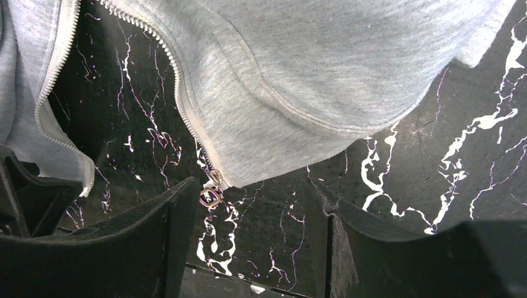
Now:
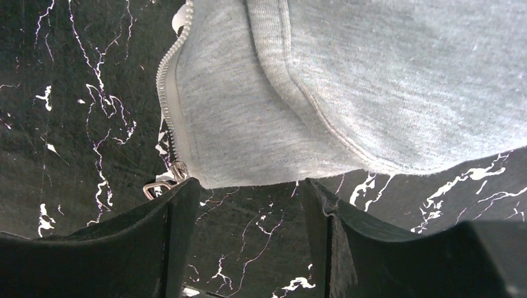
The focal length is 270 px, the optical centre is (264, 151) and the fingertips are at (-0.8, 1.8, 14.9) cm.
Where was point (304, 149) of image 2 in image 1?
[299, 138]
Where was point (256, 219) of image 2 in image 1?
[286, 209]
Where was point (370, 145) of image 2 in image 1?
[334, 117]
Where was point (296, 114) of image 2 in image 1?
[281, 111]
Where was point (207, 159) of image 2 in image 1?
[231, 162]
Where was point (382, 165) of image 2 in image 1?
[346, 130]
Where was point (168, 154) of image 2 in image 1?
[206, 166]
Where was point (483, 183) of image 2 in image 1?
[499, 130]
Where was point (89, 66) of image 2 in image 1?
[146, 116]
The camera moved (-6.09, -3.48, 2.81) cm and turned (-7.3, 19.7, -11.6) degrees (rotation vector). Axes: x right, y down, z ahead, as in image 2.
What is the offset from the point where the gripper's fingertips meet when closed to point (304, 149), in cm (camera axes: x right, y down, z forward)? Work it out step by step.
Match in image 1: (299, 138)
Lens distortion: small
Corrected for the turn = (299, 138) rotated by (7.3, -19.7, 11.6) degrees = (211, 101)
Parallax in x = 211 - 304 = -93 px
Pixels from centre = 211 - 264 = -53 px
Depth = (focal length * move right - pixels from centre * move ahead) / parallax = (270 * (-6.09) - (-53) * 2.81) / (-93) = (-1644.3 - (-148.93)) / (-93) = -1495.37 / (-93) = 16.1 cm
Right of the camera = (x - centre x) * depth / focal length = (304 - 264) * 16.1 / 270 = 2.4 cm
Down from the camera = (y - centre y) * depth / focal length = (149 - 151) * 16.1 / 270 = -0.1 cm
From the fingertips = (right, down, depth) - fingertips = (2.4, -0.1, 16.1) - (-0.8, 1.8, 14.9) = (3.2, -1.9, 1.2) cm
Between the fingers? no
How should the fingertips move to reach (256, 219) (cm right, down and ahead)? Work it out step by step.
Match in image 1: (286, 209)
Lens distortion: small
Corrected for the turn = (286, 209) rotated by (7.3, -19.7, 11.6) degrees = (183, 169)
Parallax in x = 183 - 256 = -73 px
Pixels from centre = 183 - 264 = -81 px
Depth = (focal length * move right - pixels from centre * move ahead) / parallax = (270 * (-6.09) - (-81) * 2.81) / (-73) = (-1644.3 - (-227.61)) / (-73) = -1416.69 / (-73) = 19.4 cm
Right of the camera = (x - centre x) * depth / focal length = (256 - 264) * 19.4 / 270 = -0.6 cm
Down from the camera = (y - centre y) * depth / focal length = (219 - 151) * 19.4 / 270 = 4.9 cm
From the fingertips = (right, down, depth) - fingertips = (-0.6, 4.9, 19.4) - (-0.8, 1.8, 14.9) = (0.2, 3.1, 4.5) cm
Between the fingers? no
